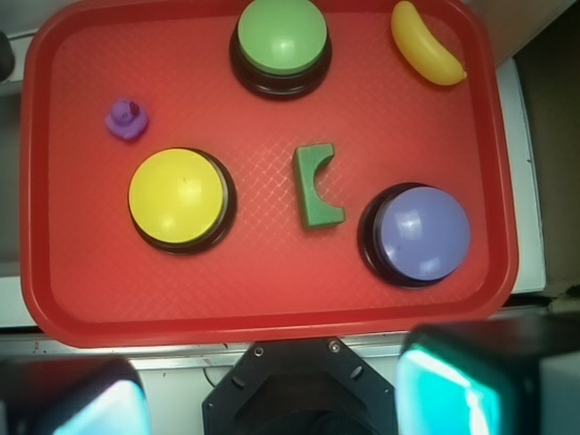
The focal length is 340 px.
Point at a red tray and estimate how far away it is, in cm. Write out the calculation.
Location: (273, 323)
Edges: (21, 173), (508, 173)
Span in pixels = 508 - 21 = 487 px
True span ≈ 40.1 cm
Depth = focal length · true span / span in pixels = 340 · 40.1 / 487 = 28.0 cm
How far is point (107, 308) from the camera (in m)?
0.276
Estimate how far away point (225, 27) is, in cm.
29.0
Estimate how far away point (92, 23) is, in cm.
28.4
